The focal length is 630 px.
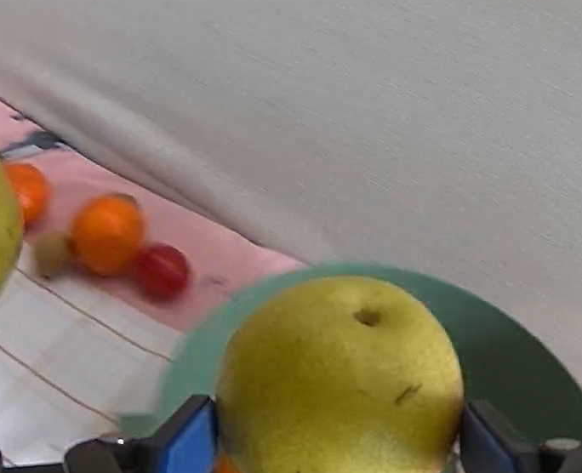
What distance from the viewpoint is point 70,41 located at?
47.5 cm

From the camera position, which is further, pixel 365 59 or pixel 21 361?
pixel 365 59

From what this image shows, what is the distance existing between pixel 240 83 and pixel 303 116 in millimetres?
51

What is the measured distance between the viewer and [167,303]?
0.372 meters

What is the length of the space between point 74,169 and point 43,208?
81 millimetres

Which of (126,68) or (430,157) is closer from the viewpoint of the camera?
(430,157)

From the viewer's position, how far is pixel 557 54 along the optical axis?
364 millimetres

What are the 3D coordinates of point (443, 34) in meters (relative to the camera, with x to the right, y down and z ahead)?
(0.095, -0.128, 0.383)

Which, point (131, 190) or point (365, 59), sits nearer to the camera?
point (365, 59)

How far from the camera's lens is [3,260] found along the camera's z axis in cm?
15.7

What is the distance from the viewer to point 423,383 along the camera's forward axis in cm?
12.7

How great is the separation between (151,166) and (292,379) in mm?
375

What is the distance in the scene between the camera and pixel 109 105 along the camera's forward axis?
18.76 inches

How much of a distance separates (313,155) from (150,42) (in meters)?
0.150

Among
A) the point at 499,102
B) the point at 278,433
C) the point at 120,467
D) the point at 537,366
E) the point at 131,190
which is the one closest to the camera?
the point at 120,467

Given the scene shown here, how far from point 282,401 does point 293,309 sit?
0.80 inches

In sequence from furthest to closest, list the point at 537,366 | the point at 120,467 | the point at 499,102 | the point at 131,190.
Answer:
1. the point at 131,190
2. the point at 499,102
3. the point at 537,366
4. the point at 120,467

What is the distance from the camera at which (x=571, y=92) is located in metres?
0.366

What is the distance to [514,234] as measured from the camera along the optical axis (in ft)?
1.306

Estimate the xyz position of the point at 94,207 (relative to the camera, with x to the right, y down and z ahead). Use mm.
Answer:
(-115, -18, 362)

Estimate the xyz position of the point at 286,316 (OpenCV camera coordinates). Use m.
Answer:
(-0.001, 0.017, 0.135)

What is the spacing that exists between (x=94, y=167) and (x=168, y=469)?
15.61 inches

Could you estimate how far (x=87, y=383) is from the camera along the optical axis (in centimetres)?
32.0
